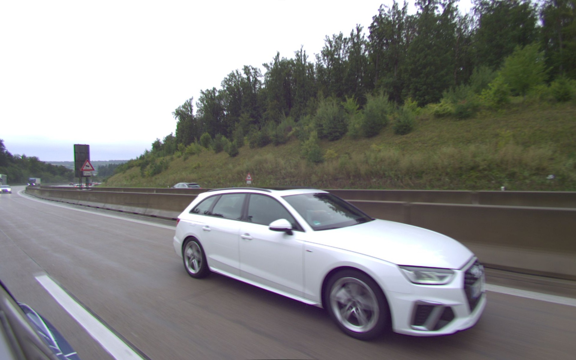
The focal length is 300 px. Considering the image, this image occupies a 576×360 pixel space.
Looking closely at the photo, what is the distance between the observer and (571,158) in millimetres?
22016

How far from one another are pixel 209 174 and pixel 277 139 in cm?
1397

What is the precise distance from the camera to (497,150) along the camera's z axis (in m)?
27.1

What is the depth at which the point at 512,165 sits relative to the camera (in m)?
24.5

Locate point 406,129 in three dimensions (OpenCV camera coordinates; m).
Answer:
(15.07, -5.89, 36.85)

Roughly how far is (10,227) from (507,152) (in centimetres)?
3210

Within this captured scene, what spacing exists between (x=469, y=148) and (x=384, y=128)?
43.7 feet

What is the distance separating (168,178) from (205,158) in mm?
9534

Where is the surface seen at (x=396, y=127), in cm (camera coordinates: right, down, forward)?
(1400, -620, 3698)

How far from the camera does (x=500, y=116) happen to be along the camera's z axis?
3152cm

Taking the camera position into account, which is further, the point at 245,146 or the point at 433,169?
the point at 245,146

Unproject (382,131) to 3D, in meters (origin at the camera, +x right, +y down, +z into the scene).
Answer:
(13.44, -6.29, 40.64)

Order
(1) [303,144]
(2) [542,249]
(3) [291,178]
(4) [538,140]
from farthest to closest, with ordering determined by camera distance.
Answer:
(1) [303,144]
(3) [291,178]
(4) [538,140]
(2) [542,249]

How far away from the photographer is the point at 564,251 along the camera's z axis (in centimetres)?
455

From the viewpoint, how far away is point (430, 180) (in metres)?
27.5

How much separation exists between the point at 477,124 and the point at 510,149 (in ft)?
25.9

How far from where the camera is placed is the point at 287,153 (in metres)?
48.5

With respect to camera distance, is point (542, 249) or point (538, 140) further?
point (538, 140)

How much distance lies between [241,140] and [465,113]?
139 feet

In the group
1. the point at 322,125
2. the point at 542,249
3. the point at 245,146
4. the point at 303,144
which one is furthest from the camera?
the point at 245,146

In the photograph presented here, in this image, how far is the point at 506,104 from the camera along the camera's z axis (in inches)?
1287

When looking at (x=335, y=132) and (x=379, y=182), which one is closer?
(x=379, y=182)

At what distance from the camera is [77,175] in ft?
89.0
